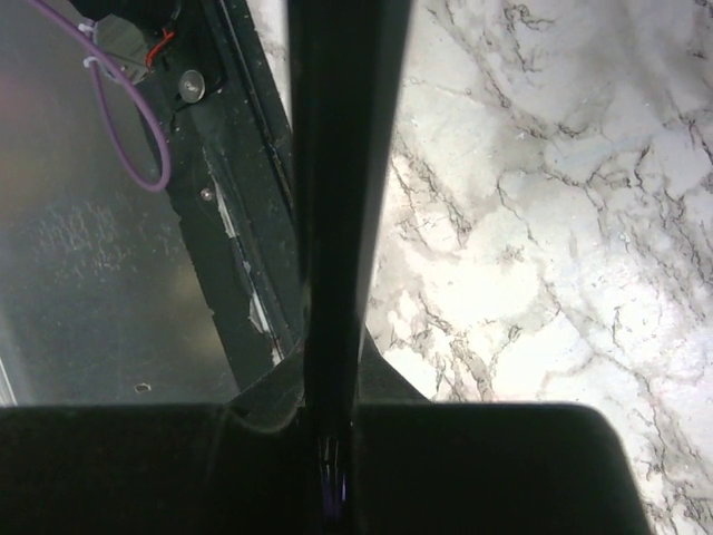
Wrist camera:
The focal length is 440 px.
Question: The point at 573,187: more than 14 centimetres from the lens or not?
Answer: yep

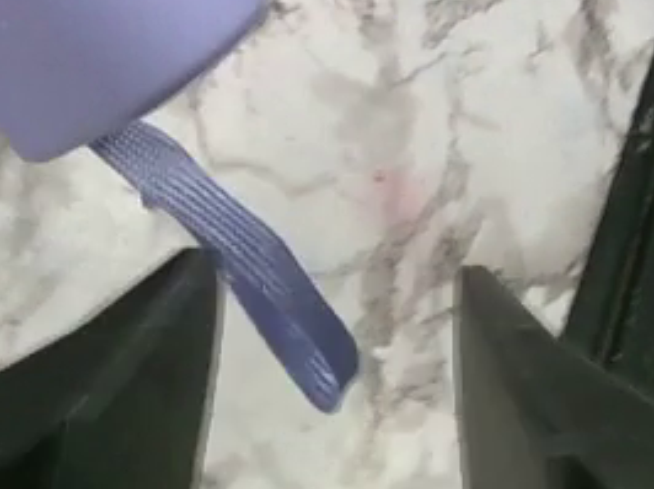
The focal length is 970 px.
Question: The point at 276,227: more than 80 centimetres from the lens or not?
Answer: nope

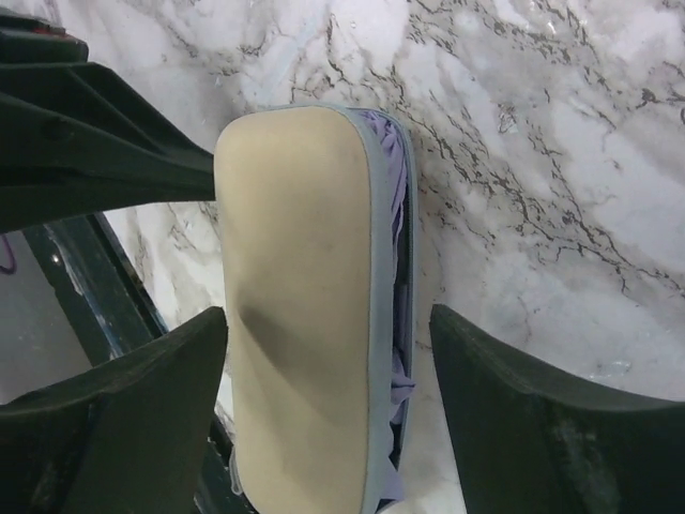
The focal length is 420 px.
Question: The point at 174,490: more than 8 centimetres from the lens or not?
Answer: yep

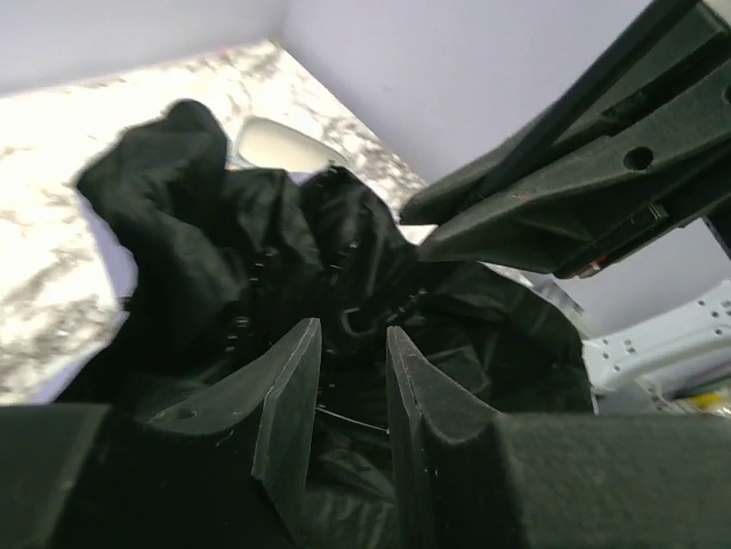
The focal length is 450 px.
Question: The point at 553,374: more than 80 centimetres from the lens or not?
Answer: nope

